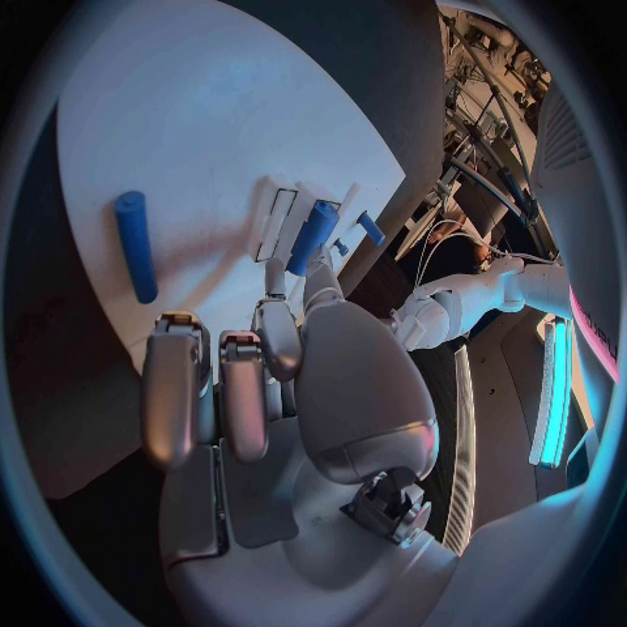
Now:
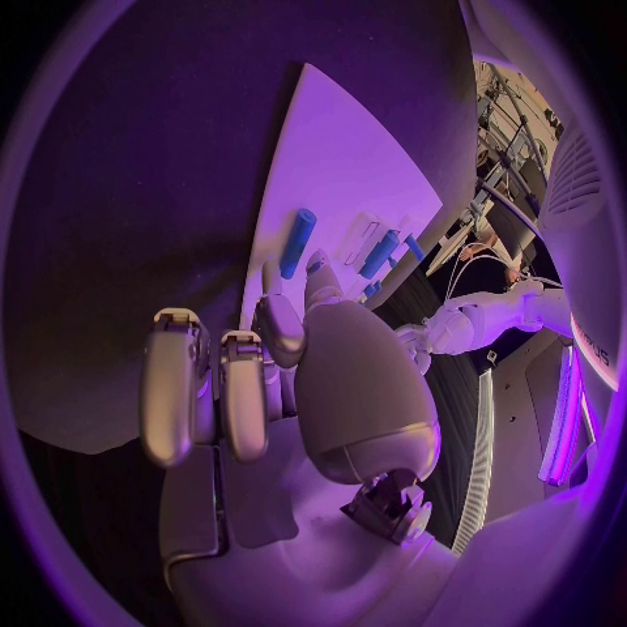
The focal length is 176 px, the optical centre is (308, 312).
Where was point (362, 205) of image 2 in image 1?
[262, 166]
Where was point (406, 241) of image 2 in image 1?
[360, 220]
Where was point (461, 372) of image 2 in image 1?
[437, 353]
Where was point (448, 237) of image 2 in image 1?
[415, 220]
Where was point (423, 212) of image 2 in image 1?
[380, 183]
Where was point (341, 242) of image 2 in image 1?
[244, 229]
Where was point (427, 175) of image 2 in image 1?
[378, 126]
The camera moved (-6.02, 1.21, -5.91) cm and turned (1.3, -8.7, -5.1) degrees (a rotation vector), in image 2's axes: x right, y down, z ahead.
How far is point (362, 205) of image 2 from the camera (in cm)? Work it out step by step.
In image 1: (262, 166)
Lens distortion: too large to triangulate
Depth ≈ 15.7 cm
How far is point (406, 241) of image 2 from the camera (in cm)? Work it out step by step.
In image 1: (360, 220)
Lens distortion: too large to triangulate
Depth ≈ 28.0 cm
